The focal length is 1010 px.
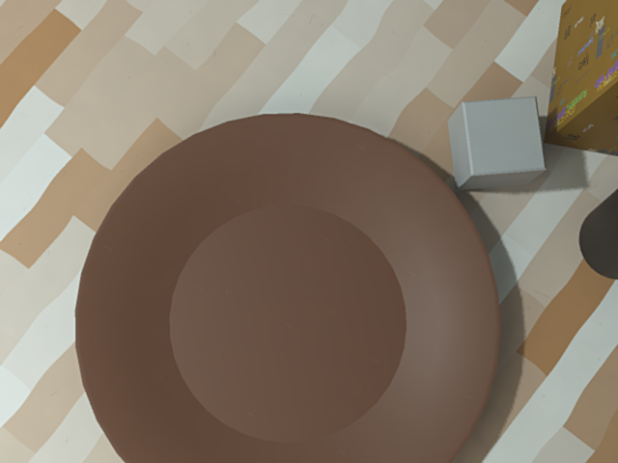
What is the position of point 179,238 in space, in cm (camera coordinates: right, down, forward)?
(-7.8, 0.4, 60.8)

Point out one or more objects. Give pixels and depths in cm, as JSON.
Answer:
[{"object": "cube", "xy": [496, 143], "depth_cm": 59.2}]

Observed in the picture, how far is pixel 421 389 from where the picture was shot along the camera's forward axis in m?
0.601

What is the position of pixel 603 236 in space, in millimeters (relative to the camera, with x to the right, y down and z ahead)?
(167, 3, 576)

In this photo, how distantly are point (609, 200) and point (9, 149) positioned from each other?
0.357m

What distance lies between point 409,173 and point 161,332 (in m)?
0.176

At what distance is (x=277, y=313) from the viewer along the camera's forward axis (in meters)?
0.608

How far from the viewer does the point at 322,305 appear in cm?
61.1

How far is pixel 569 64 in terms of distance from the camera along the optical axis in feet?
2.007

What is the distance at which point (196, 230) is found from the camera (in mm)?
610

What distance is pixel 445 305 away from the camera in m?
0.607

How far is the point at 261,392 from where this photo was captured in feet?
1.969

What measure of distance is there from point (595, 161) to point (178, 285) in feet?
0.893

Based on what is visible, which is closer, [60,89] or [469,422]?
[469,422]

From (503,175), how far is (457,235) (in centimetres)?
4.5

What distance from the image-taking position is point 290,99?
63.4 centimetres
